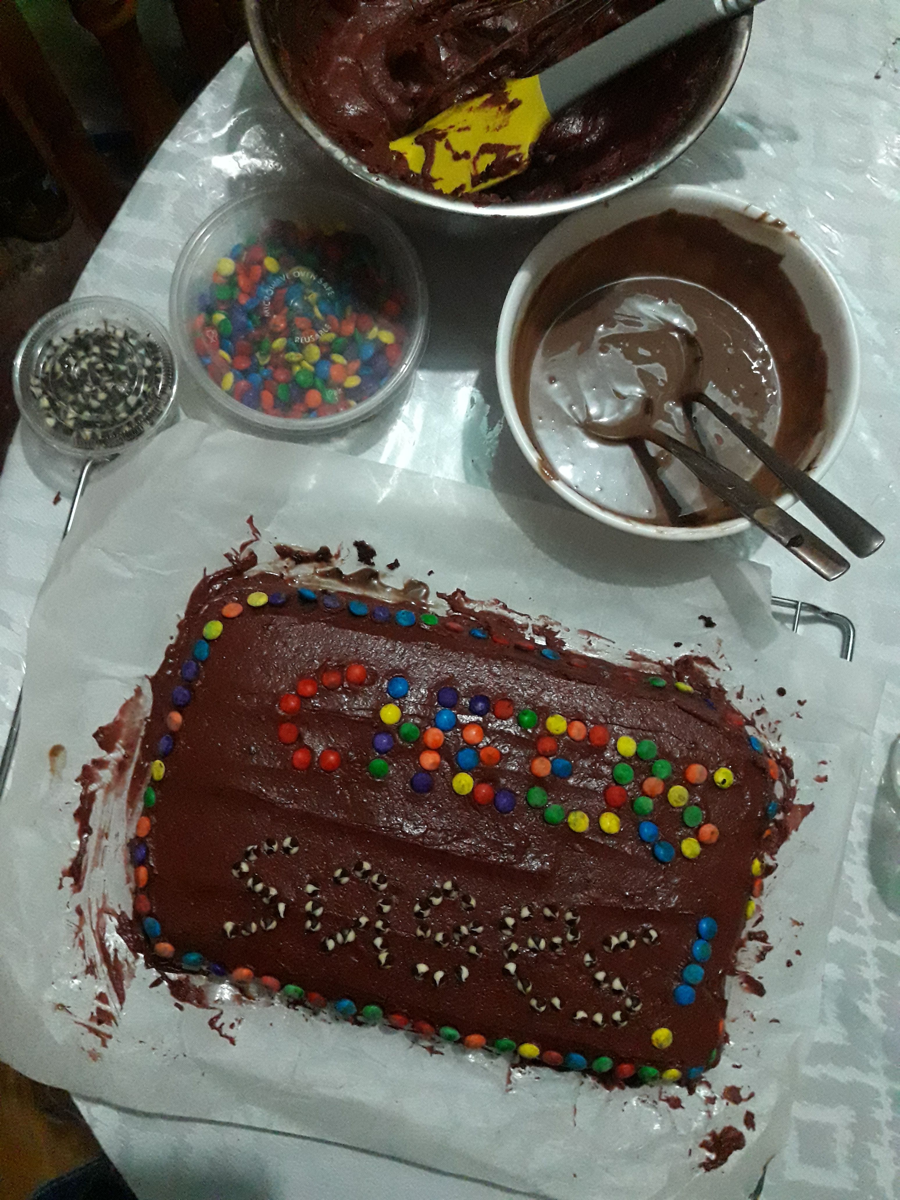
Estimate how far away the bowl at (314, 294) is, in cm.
46.8
